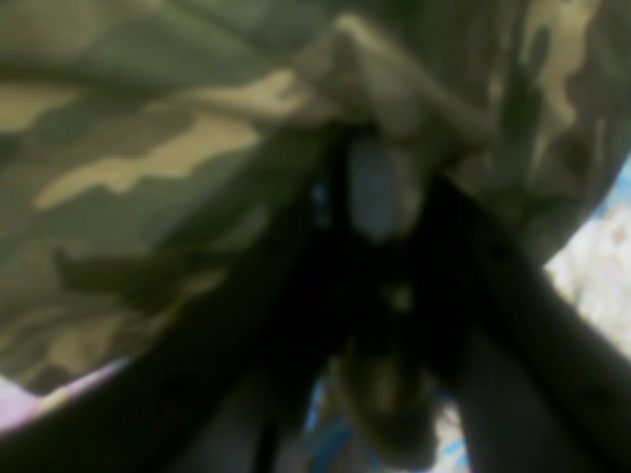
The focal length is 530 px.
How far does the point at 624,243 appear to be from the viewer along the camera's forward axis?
192 millimetres

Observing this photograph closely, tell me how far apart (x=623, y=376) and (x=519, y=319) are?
1.4 centimetres

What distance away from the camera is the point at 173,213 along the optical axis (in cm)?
13.8

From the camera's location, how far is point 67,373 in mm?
150

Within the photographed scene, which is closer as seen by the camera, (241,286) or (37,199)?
(241,286)

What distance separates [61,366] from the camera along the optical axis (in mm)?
149

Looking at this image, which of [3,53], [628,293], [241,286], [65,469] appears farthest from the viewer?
[628,293]

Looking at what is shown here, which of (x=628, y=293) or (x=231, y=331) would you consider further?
(x=628, y=293)

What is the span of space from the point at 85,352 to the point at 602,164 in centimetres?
15.9

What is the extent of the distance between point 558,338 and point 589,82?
0.394 feet

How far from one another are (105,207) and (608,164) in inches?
5.82

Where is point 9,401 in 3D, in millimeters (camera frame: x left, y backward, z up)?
(92, -180, -50)

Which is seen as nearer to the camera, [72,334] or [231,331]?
[231,331]

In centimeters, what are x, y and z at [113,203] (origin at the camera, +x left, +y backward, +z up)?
(4.9, -13.8, 0.9)

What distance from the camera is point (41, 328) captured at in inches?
5.74

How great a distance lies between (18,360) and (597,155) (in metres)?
0.173

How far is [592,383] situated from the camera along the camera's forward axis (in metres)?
0.058

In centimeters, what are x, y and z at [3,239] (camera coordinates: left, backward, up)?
(7.4, -13.9, 0.0)

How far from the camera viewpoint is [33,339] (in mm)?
147

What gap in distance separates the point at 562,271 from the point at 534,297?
13.8cm

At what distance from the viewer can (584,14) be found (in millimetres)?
154

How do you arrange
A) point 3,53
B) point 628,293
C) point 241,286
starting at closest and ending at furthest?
1. point 241,286
2. point 3,53
3. point 628,293

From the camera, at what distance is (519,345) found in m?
0.065
